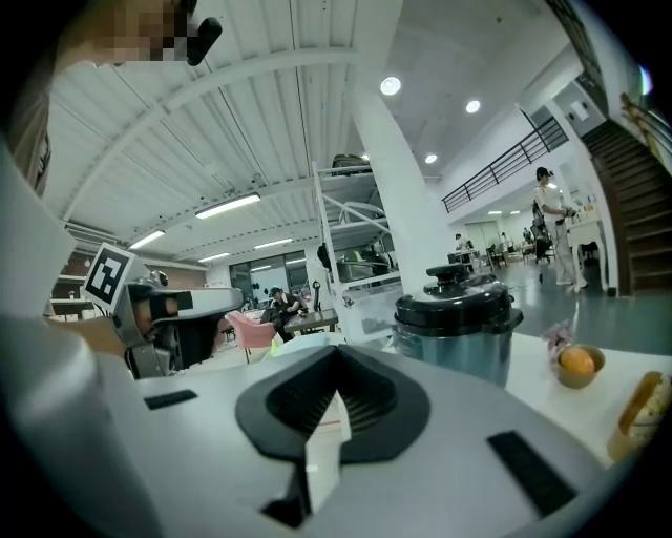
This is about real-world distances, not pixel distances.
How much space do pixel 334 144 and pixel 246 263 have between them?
4.44 metres

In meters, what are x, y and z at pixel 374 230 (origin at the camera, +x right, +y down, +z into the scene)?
(0.353, -0.316, 1.396)

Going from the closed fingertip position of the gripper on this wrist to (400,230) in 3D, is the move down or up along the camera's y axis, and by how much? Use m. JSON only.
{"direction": "up", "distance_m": 0.271}

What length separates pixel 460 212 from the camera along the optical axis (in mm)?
5248

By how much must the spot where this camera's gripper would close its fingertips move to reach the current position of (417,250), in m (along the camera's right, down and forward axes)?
(0.492, -0.141, 0.767)

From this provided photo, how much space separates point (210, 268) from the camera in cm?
474.2

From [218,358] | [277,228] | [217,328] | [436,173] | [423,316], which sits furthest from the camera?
[436,173]

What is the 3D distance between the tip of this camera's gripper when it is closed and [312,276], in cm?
492.8

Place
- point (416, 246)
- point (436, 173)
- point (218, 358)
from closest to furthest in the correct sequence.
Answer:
1. point (416, 246)
2. point (218, 358)
3. point (436, 173)

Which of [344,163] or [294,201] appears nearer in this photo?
[344,163]

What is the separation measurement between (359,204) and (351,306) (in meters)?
0.83

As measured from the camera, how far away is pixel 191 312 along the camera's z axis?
11.9 centimetres

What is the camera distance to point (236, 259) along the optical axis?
15.718ft

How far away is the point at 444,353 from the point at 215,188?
3.21 meters

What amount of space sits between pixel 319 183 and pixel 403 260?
824 mm

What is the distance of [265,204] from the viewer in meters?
3.11

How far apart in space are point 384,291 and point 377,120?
1.36m

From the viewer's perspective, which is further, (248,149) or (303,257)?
(303,257)

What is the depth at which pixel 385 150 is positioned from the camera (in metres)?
0.94

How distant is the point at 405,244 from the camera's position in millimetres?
913

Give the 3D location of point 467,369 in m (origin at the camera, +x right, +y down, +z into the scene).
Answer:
(0.217, 0.171, 0.186)

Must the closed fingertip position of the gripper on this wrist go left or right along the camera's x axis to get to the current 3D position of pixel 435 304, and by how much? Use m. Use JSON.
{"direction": "right", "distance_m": 0.179}

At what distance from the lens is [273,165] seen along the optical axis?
2.07 m

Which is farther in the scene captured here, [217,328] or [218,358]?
[218,358]

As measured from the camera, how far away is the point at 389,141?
94.2 cm

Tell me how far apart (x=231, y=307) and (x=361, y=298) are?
1091mm

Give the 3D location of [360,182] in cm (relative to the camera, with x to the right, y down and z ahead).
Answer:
(22.3, -73.3, 129.3)
